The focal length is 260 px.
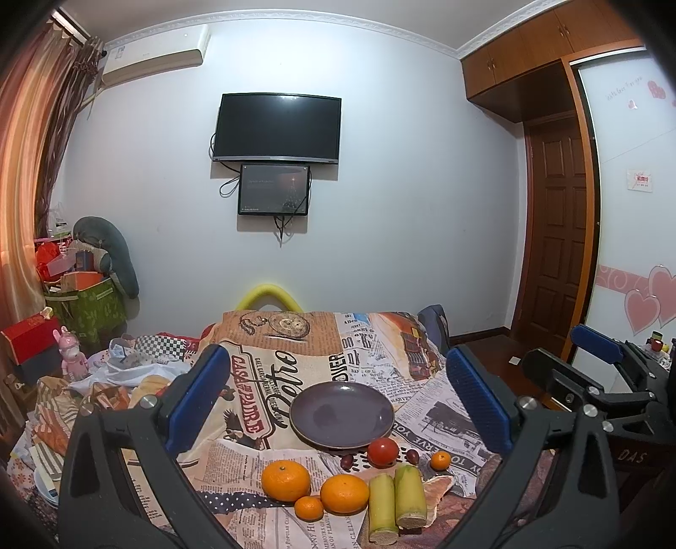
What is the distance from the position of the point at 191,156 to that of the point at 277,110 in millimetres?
575

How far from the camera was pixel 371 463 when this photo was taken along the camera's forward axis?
325 mm

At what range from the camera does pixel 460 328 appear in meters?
1.947

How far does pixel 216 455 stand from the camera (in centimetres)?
29.5

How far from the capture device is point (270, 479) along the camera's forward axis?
0.808 feet

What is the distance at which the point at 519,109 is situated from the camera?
1.439 meters

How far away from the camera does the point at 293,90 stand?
1.311m

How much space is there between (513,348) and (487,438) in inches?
92.69

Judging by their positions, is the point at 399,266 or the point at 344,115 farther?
the point at 399,266

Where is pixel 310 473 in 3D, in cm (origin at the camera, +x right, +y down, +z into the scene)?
(-4.2, 30.0, 30.1)

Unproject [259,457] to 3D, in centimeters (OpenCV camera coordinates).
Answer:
(-12.7, 29.7, 32.3)

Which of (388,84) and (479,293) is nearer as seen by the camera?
(388,84)

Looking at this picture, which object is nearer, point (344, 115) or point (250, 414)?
point (250, 414)

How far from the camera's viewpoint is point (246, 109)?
1211mm

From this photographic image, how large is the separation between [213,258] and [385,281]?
109.6 cm

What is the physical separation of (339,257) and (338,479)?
1.371m

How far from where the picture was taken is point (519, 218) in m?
1.899

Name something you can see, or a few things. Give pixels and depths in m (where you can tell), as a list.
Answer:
- tomato (382, 452): 0.318 m
- small mandarin (309, 507)
- empty purple plate (342, 413): 0.444 m
- TV (276, 126): 1.277 m
- tabletop (443, 406): 0.465 m
